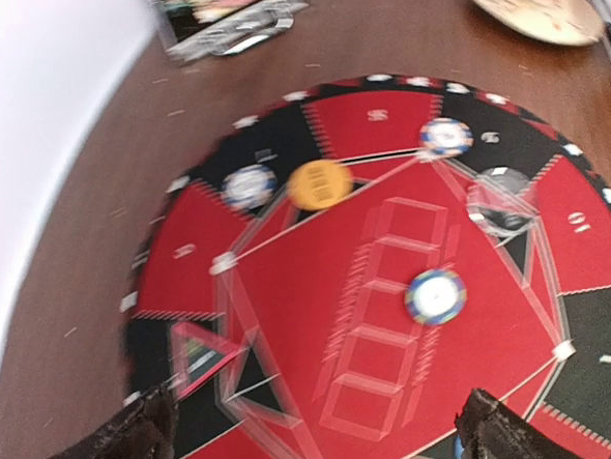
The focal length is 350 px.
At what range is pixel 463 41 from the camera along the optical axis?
346 millimetres

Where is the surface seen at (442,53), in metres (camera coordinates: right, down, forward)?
(0.156, -0.202, 0.343)

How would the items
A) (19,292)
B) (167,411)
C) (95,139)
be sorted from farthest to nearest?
(95,139), (19,292), (167,411)

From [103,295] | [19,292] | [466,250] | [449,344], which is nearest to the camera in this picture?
[449,344]

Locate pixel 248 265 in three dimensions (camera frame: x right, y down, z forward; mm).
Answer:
(-48, 30, 290)

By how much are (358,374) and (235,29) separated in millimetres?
434

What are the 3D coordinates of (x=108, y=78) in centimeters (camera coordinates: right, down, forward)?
(-31.5, -24.1, 46.2)

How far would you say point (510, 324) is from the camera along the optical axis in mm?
225

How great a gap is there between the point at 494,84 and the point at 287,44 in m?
0.253

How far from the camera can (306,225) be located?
0.293 m

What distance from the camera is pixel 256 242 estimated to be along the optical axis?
11.67 inches

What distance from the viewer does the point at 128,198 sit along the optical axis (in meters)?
0.355

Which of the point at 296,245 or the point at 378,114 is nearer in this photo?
the point at 296,245

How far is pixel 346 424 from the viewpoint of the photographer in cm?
22.5

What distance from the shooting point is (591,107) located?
10.97 inches

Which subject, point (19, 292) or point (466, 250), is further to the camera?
point (19, 292)

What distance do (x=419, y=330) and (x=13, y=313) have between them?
0.477m

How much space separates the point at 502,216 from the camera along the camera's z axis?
0.255 m

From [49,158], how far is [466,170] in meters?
0.518

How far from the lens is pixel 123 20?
1.492ft

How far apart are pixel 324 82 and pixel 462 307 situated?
10.50 inches

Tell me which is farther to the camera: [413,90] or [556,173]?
[413,90]

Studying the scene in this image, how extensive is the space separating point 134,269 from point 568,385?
39.5 cm
